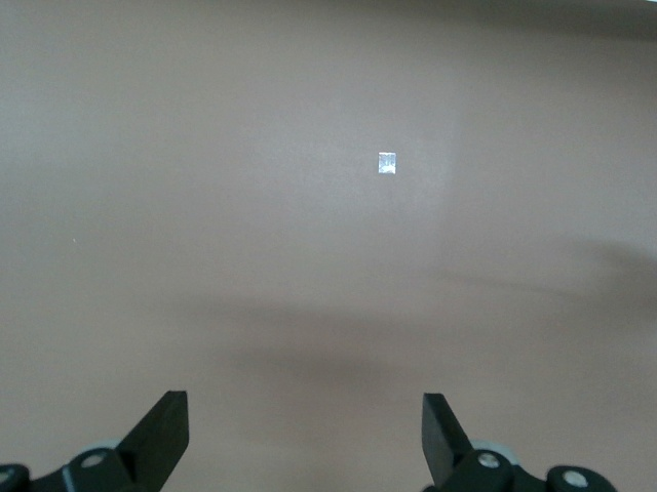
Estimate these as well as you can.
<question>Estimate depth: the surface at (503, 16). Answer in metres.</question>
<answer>Roughly 0.557 metres</answer>
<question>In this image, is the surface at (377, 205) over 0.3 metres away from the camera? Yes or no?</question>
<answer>Yes</answer>
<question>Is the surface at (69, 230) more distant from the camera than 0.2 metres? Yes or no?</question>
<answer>Yes</answer>
